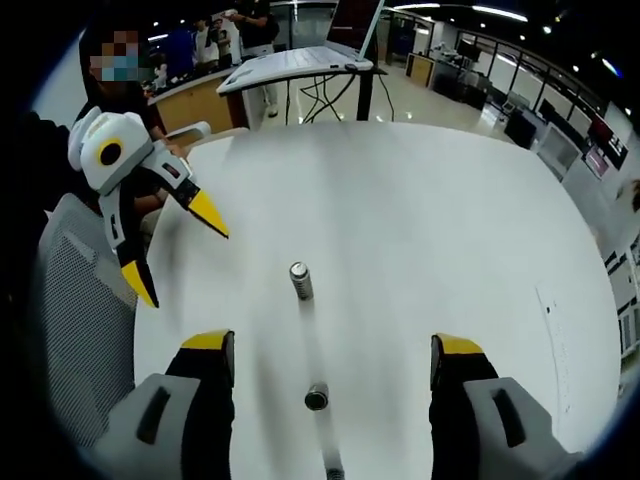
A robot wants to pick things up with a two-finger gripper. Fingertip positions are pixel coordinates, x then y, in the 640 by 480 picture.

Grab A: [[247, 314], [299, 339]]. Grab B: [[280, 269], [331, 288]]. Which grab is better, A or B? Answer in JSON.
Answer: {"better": "B", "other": "misses"}

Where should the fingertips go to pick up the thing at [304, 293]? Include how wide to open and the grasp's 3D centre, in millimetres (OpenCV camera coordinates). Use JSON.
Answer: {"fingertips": [[294, 311], [311, 260]], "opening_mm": 51, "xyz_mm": [-23, 36, 186]}

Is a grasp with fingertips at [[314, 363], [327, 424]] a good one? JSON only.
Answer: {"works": true}

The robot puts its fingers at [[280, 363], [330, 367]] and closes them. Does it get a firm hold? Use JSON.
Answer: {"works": false, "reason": "misses"}

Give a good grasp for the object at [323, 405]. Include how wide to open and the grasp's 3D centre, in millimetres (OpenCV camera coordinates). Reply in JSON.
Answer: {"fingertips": [[294, 389], [342, 400]], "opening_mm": 38, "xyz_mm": [-8, 115, 132]}

